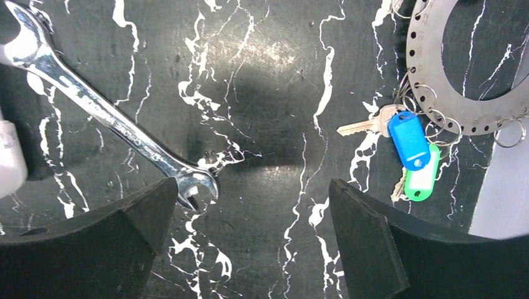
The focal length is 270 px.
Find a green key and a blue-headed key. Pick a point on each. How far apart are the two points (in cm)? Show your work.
Green key: at (421, 177), depth ≈ 21.3 cm
Blue-headed key: at (407, 131), depth ≈ 20.1 cm
Offset across the image ≈ 4.0 cm
Depth offset = 21.3 - 20.1 = 1.2 cm
Distance = sqrt(offset across the image^2 + depth offset^2) = sqrt(4.0^2 + 1.2^2) = 4.2 cm
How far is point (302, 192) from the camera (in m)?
0.217
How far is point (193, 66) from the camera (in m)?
0.184
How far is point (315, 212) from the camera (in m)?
0.223
